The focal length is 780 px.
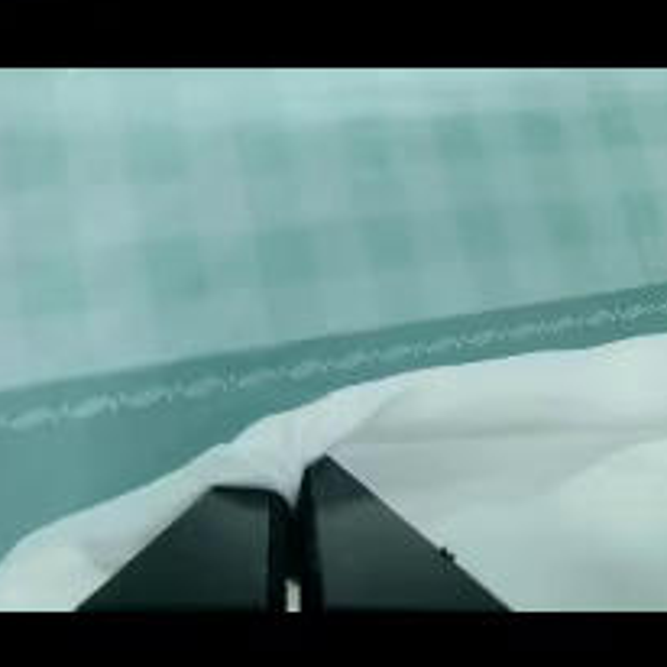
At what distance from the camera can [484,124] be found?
609mm

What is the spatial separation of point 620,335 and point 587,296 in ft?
0.13

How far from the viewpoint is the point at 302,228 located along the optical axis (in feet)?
1.74

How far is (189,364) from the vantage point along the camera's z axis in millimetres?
479

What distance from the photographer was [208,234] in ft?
1.66

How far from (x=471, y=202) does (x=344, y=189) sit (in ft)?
0.33

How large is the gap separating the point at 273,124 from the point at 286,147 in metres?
0.02

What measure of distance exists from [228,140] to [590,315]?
0.982 ft

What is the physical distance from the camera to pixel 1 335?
0.45 meters

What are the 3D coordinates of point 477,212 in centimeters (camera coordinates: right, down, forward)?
(10.7, -9.0, 58.6)

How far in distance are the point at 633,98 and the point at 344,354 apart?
1.182ft

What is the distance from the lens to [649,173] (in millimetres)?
655

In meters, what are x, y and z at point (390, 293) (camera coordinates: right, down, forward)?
(0.039, -0.028, 0.541)

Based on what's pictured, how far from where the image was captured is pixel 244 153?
0.53 meters

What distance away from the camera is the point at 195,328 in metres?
0.49

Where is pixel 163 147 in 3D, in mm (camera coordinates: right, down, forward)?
(-112, -123, 511)

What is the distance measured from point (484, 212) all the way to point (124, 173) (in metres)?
0.26

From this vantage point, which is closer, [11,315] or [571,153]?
[11,315]

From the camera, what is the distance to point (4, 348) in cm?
44.3
